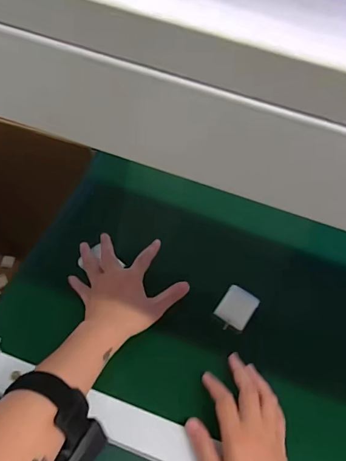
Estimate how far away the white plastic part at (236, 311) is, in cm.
51.7
